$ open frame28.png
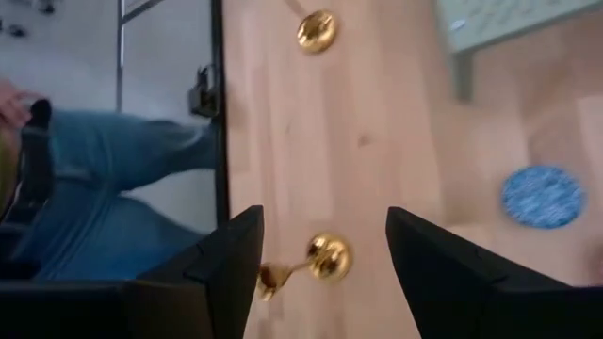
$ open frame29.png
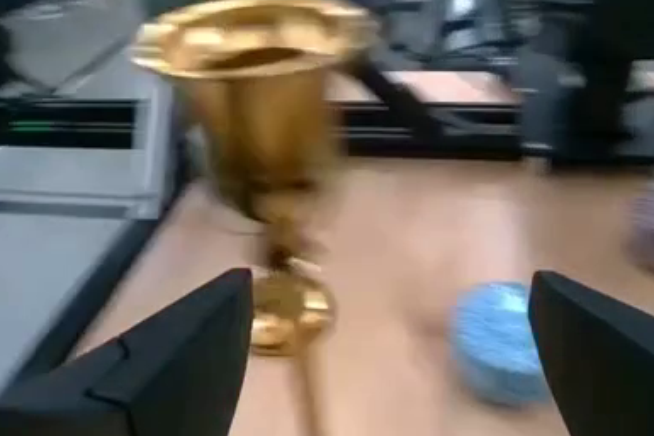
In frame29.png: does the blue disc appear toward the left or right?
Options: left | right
right
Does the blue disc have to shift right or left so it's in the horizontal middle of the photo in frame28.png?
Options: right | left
left
